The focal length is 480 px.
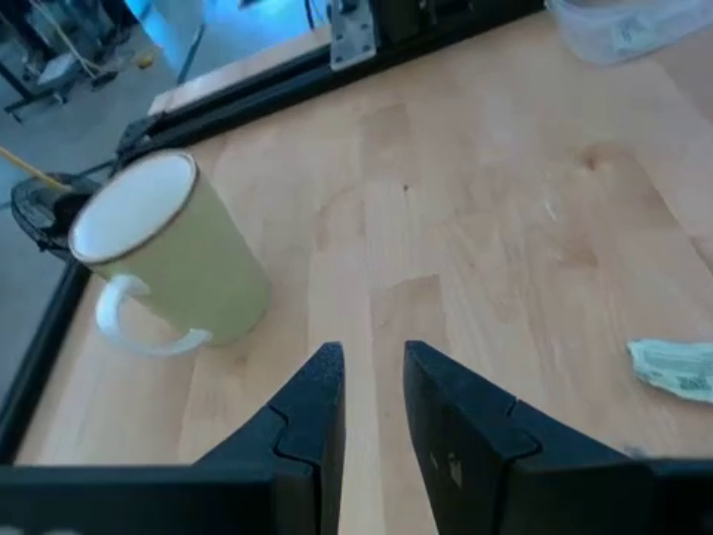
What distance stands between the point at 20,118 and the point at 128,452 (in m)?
4.776

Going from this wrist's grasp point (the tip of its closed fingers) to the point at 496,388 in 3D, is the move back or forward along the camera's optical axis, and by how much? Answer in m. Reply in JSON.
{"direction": "back", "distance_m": 0.029}

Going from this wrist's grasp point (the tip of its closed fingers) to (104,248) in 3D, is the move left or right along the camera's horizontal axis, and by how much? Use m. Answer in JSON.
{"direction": "left", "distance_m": 0.151}

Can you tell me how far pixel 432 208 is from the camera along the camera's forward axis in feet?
1.190

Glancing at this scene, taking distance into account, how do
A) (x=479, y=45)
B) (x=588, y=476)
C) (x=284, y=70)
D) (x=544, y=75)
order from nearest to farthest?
(x=588, y=476) → (x=544, y=75) → (x=479, y=45) → (x=284, y=70)

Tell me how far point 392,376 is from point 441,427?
0.212 metres

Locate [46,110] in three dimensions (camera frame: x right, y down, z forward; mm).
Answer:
(-2548, -1290, 3776)

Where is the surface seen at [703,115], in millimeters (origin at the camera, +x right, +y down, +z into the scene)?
(226, -99, 328)

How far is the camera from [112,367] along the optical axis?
1.253ft

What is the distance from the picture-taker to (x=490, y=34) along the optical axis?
1.570 ft

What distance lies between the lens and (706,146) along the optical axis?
312 mm

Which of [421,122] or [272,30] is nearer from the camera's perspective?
[421,122]

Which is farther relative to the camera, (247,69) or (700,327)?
(247,69)

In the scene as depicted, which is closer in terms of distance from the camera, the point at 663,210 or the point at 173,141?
the point at 663,210

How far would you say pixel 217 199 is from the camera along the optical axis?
1.019 ft

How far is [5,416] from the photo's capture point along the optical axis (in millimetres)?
366

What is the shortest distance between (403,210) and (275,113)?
0.249 meters

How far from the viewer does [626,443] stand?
8.95 inches

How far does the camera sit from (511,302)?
0.292m

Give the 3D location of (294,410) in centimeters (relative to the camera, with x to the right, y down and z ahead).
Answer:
(-0.9, 2.1, 7.1)

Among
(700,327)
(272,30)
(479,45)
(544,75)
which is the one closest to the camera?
(700,327)

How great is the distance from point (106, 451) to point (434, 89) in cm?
41.1

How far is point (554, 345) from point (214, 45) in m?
3.543

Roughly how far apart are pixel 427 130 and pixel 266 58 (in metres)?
0.316

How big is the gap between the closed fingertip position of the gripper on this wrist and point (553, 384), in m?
0.180

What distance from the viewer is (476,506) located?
0.225 ft

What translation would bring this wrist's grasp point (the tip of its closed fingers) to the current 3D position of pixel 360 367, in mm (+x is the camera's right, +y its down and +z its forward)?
(-1, 42, 191)
